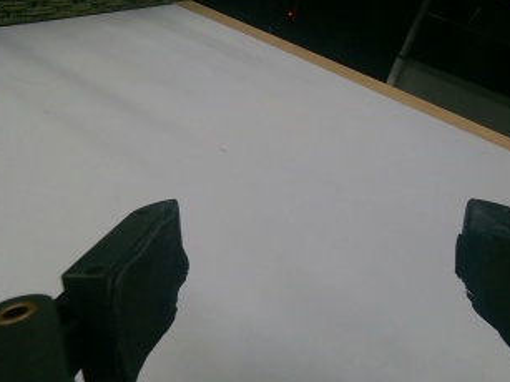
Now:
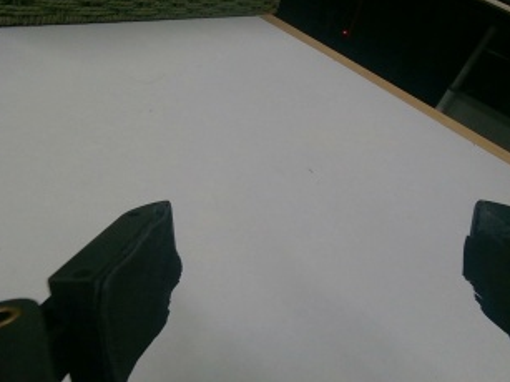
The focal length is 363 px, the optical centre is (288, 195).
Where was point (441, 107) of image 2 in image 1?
[392, 78]
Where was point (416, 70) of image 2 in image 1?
[364, 43]
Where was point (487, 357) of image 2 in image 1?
[402, 305]
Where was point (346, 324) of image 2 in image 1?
[253, 295]
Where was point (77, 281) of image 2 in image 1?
on the gripper
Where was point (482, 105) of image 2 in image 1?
[432, 69]
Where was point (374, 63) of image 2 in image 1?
[323, 42]
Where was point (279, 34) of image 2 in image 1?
[198, 19]
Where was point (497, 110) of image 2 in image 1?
[447, 72]
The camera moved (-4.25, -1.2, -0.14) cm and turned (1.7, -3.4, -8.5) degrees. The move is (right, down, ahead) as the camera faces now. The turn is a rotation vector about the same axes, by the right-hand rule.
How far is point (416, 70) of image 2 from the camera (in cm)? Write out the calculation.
In image 1: (364, 43)
Lens distortion: small
Corrected for the turn = (364, 43) rotated by (-1.7, 3.4, 8.5) degrees = (407, 68)
Shift in x = 407 - 416 = -9 px, too small to triangulate
Depth by eye ≈ 162.4 cm
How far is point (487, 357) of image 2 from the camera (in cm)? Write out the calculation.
In image 1: (402, 305)
Lens distortion: small
Corrected for the turn = (402, 305) rotated by (-1.7, 3.4, 8.5) degrees = (408, 337)
Shift in x = 408 - 487 = -79 px
Pixels from centre = 408 - 288 = 120 px
Depth = (focal length × move right - pixels from centre × move ahead) / shift = (363 × (-4.25) - 120 × (-0.14)) / (-79) = (-1542.75 - (-16.8)) / (-79) = -1525.95 / (-79) = 19.3 cm
